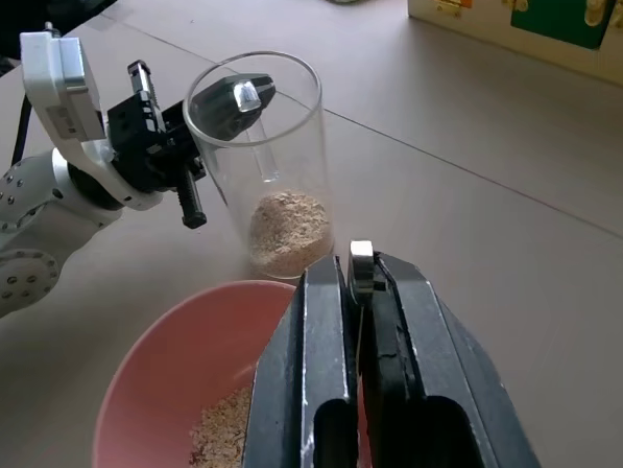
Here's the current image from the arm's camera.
Question: I want to know how far the spot at 383,241 is from the camera. Use centimeters. Tell me briefly.
Answer: The depth is 27.8 cm.

Question: I want to know how far the spot at 381,91 is from the camera. Use centimeters. Tell me briefly.
Answer: The depth is 36.4 cm.

Question: I want to know how far the spot at 325,340 is from the camera. Use centimeters. Tell me briefly.
Answer: The depth is 6.5 cm.

Question: I want to know how far the spot at 350,300 is from the camera. Use centimeters. Tell me briefly.
Answer: The depth is 8.1 cm.

Question: I want to know how far the spot at 240,86 is from the camera. Use centimeters. Tell me briefly.
Answer: The depth is 23.0 cm.

